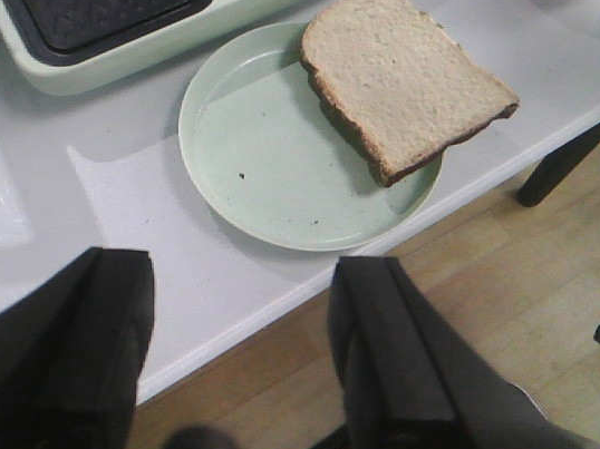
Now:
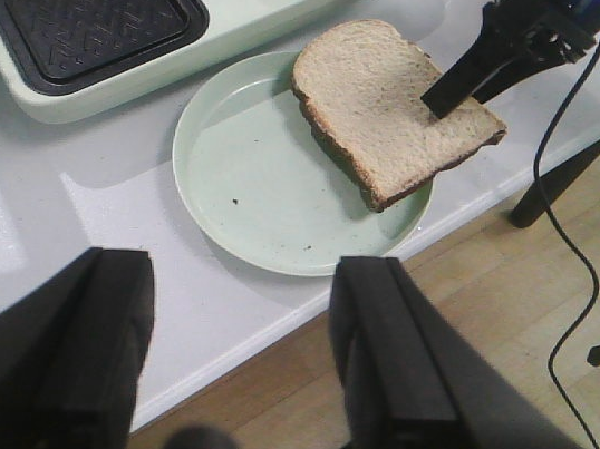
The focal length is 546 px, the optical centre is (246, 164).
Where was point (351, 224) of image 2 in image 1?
[359, 199]
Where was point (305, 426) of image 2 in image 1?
[308, 400]
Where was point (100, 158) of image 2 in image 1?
[106, 131]
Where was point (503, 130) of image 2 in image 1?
[515, 103]
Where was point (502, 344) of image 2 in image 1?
[506, 322]
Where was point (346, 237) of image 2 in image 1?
[353, 212]
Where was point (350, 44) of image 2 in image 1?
[360, 14]
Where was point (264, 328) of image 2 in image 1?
[271, 301]
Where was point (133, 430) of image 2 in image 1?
[140, 400]
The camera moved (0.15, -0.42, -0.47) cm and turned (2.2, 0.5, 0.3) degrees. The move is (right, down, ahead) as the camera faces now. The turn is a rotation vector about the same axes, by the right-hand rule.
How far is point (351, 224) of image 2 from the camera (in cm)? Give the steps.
Match in image 1: (359, 199)
Lens distortion: small
Corrected for the turn = (359, 199) rotated by (-2.2, -0.5, -0.3) degrees = (355, 219)
Disparity in y = 219 - 224 = -5 px, too small to triangulate
Depth ≈ 37.9 cm
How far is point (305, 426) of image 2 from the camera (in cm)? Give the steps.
Match in image 1: (308, 400)
Lens distortion: small
Corrected for the turn = (308, 400) rotated by (-2.2, -0.5, -0.3) degrees = (306, 425)
Disparity in x = 306 - 305 = 1 px, too small to triangulate
Depth ≈ 101.7 cm
